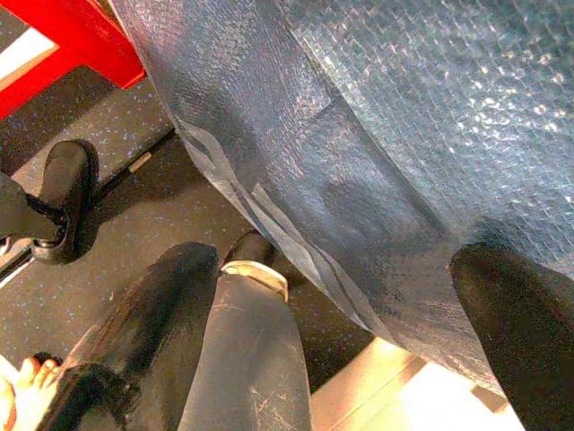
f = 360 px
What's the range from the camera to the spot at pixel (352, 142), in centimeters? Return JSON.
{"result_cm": 11.1}
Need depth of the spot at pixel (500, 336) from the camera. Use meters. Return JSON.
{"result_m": 0.081}
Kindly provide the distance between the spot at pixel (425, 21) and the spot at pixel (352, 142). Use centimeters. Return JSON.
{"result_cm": 4.4}
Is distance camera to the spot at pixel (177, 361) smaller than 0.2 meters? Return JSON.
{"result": true}
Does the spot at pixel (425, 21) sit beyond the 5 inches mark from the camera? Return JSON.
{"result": false}
